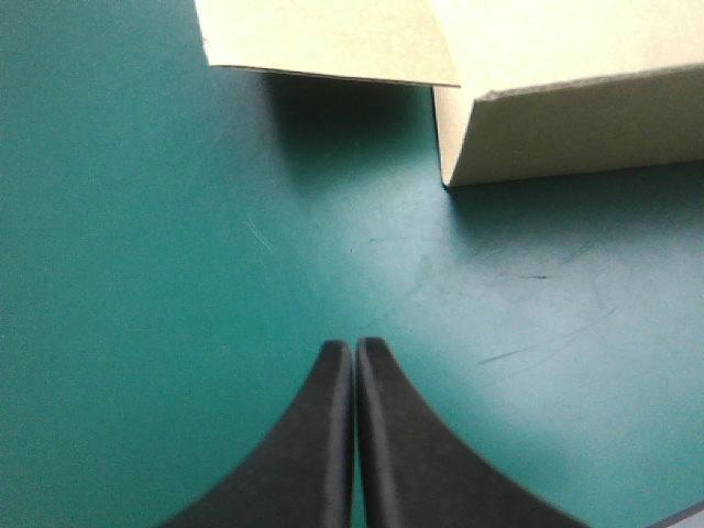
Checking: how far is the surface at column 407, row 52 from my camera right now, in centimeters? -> 16.6 cm.
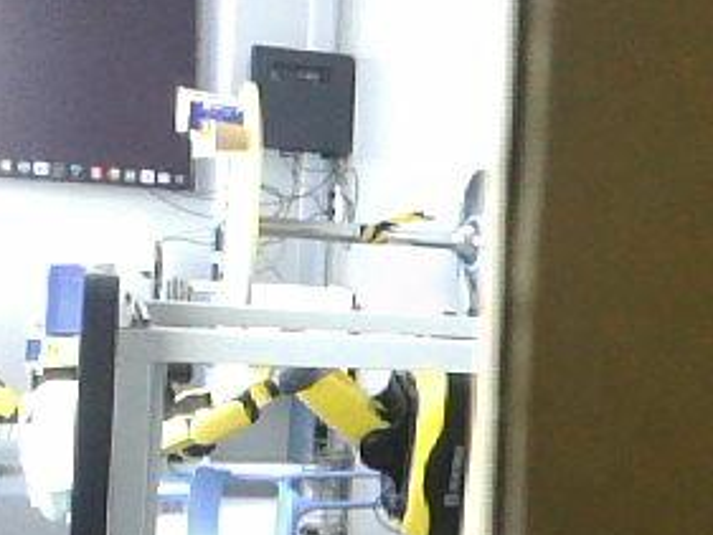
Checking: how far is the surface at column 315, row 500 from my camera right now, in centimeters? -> 512.4 cm.
